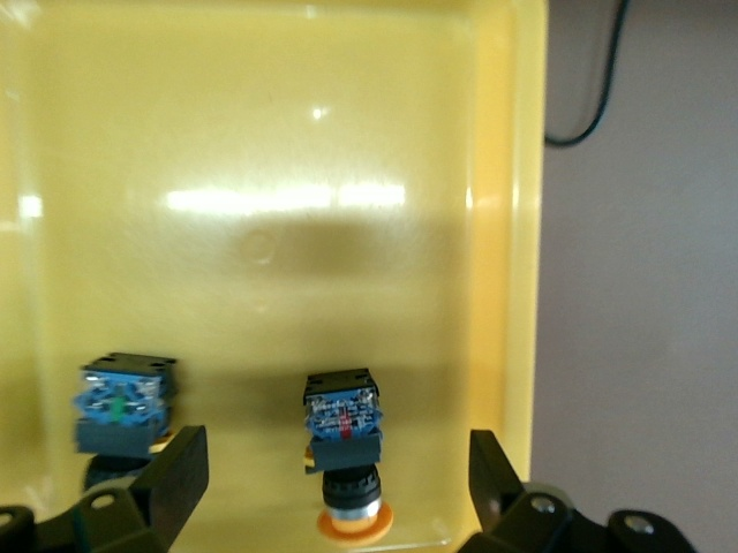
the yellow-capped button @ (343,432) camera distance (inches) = 8.1
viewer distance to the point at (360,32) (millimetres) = 215
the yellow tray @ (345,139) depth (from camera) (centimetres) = 22.0
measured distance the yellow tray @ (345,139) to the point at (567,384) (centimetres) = 18.2
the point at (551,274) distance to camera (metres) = 0.244
